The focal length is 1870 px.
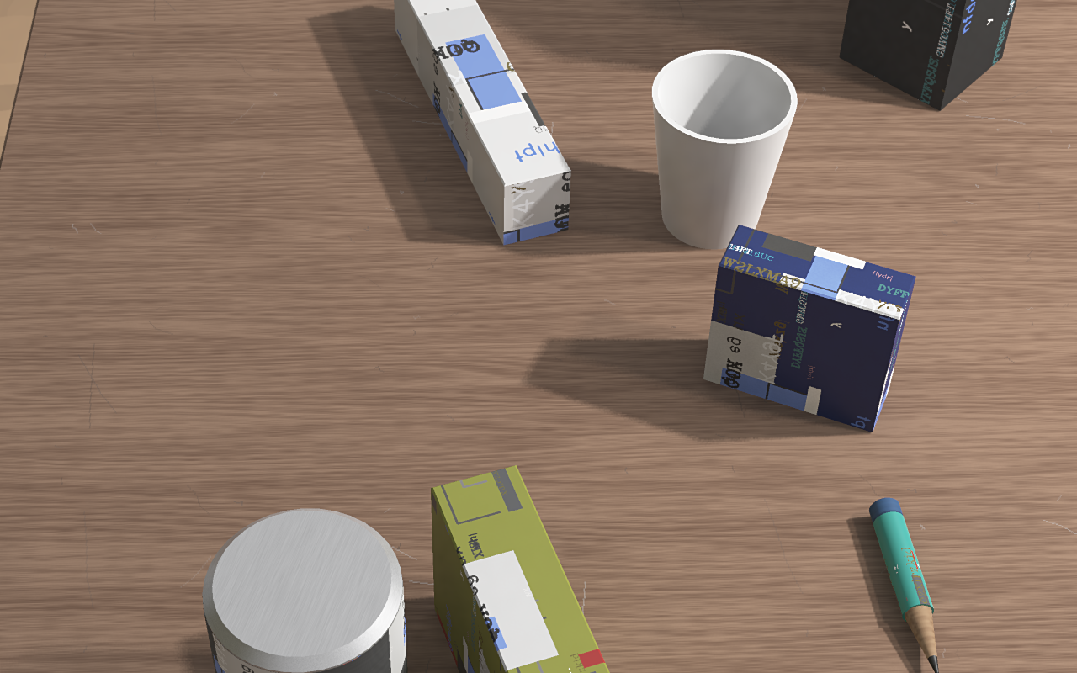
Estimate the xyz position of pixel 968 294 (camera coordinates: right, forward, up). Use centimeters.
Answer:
(22.0, 95.4, 2.1)

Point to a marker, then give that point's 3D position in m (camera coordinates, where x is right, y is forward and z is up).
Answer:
(905,574), at (0.161, 0.818, -0.104)

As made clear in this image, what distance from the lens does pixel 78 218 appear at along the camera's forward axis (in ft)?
3.209

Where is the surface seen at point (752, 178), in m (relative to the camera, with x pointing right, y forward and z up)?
(0.107, 0.932, 0.079)

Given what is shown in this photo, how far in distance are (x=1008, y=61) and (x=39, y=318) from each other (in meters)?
0.564

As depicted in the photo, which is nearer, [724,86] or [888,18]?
[724,86]

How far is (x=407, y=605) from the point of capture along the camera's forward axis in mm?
817

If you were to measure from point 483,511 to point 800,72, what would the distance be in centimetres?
43.2

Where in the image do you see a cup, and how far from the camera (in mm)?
[716, 168], 921 mm

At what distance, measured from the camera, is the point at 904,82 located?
1.058 metres

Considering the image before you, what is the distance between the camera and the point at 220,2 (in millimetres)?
1106

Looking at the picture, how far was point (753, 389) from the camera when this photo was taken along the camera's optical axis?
90.1 cm

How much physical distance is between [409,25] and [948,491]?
0.406 metres

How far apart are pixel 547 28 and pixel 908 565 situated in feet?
1.391

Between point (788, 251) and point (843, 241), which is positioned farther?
point (843, 241)

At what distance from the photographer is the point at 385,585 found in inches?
27.19

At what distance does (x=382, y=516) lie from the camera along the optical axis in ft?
2.788

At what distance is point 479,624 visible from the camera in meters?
0.723

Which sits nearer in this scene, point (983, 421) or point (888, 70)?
point (983, 421)
